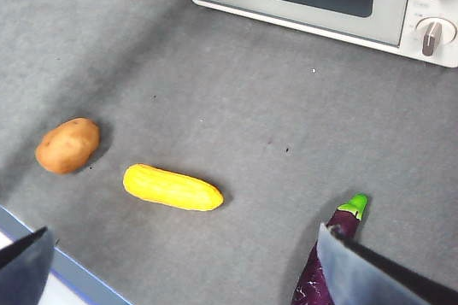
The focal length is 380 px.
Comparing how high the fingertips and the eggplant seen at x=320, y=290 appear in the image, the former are higher.
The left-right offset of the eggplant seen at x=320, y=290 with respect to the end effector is 12.4 cm to the right.
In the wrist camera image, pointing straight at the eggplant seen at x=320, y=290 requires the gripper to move down.
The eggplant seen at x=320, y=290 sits 37.4 cm from the camera.
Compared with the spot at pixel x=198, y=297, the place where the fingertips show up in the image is higher.
